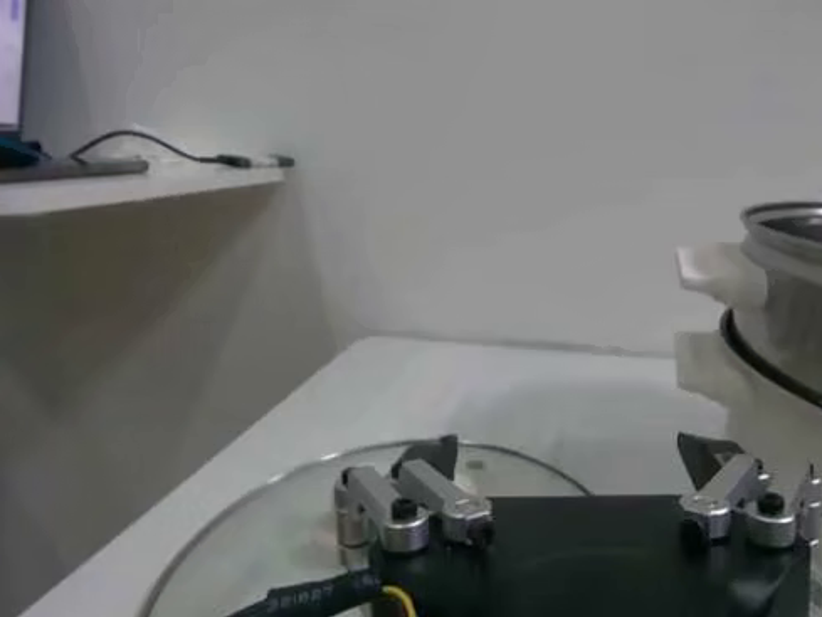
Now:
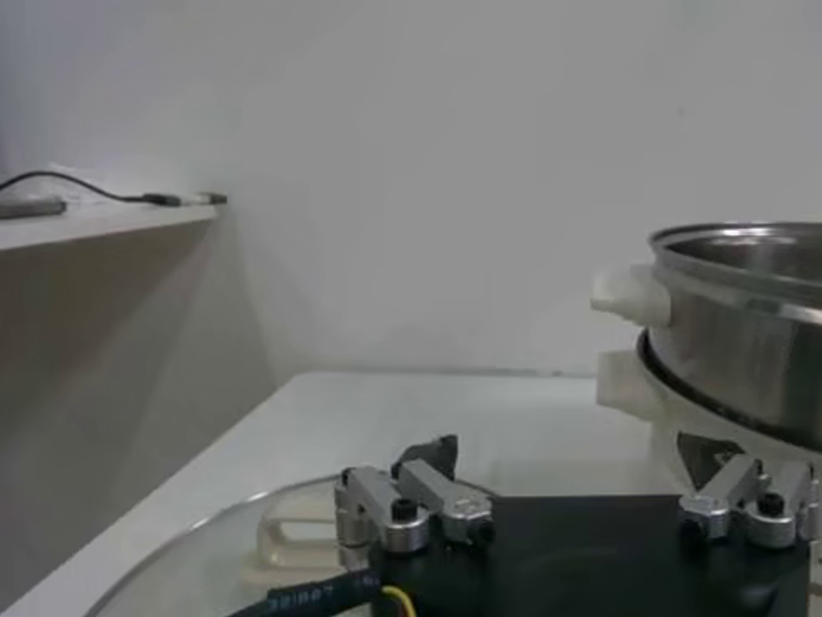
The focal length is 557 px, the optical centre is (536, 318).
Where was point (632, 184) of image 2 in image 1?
[707, 156]
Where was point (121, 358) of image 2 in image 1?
[193, 315]
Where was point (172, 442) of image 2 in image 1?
[238, 398]
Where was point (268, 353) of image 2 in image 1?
[330, 316]
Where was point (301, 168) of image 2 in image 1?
[368, 132]
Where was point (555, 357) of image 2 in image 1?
[615, 332]
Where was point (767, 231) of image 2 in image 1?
out of view
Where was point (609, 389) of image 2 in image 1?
[690, 372]
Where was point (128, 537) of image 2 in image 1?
[206, 488]
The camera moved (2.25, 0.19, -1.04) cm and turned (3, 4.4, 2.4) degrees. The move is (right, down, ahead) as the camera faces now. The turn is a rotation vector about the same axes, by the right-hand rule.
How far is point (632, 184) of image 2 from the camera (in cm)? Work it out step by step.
In image 1: (707, 156)
Lens distortion: small
With the camera's turn undone = (707, 156) rotated by (-3, -4.4, -2.4) degrees = (653, 184)
Disparity in x = 653 - 632 = 21 px
Pixels from centre = 653 - 536 = 117 px
Depth = (focal length * move right - pixels from centre * move ahead) / disparity = (557 * 2.25 - 117 * (-1.04)) / 21 = (1253.25 - (-121.68)) / 21 = 1374.93 / 21 = 65.5 cm
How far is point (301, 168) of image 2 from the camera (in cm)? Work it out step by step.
In image 1: (368, 132)
Lens distortion: small
With the camera's turn undone = (368, 132) rotated by (-3, -4.4, -2.4) degrees = (316, 167)
Disparity in x = 316 - 301 = 15 px
Pixels from centre = 316 - 536 = -220 px
Depth = (focal length * move right - pixels from centre * move ahead) / disparity = (557 * 2.25 - (-220) * (-1.04)) / 15 = (1253.25 - 228.8) / 15 = 1024.45 / 15 = 68.3 cm
